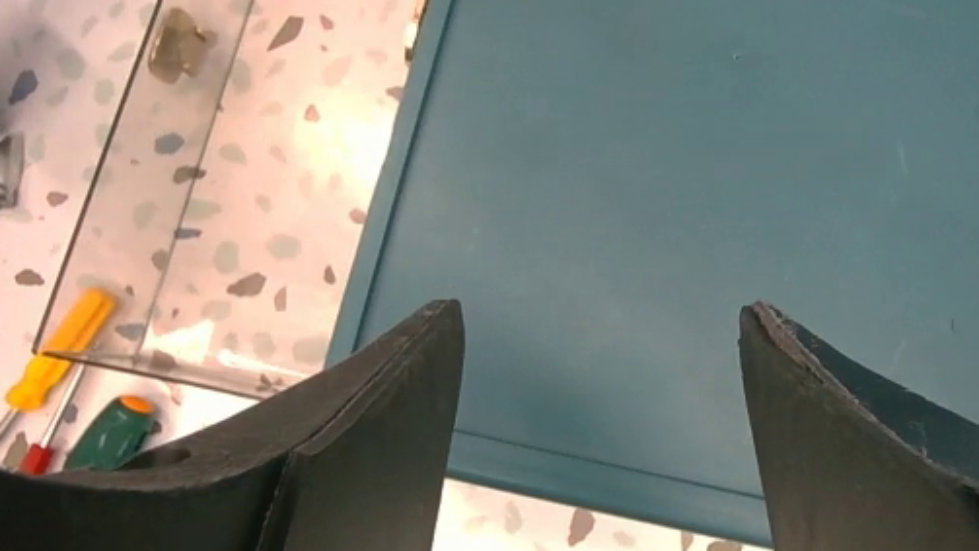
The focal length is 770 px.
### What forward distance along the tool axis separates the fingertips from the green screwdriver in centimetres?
7.5 cm

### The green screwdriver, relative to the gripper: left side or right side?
left

